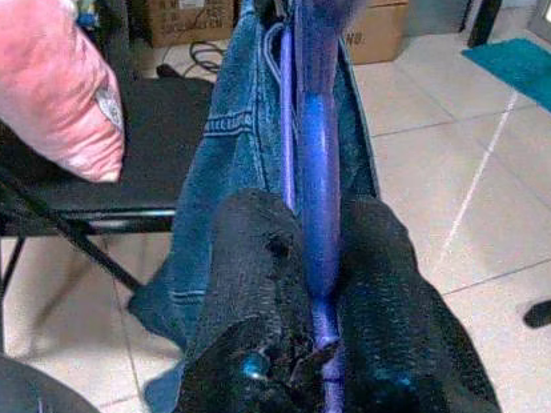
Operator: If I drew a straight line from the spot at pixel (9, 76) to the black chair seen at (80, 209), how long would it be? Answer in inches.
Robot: 9 in
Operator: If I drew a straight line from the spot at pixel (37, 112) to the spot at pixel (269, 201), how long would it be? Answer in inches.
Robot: 27 in
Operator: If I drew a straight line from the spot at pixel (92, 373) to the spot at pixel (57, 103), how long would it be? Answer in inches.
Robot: 20 in
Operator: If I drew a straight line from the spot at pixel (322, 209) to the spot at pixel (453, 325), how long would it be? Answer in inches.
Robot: 1 in
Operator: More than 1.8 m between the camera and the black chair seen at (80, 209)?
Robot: nope
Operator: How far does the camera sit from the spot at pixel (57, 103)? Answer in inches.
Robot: 28 in
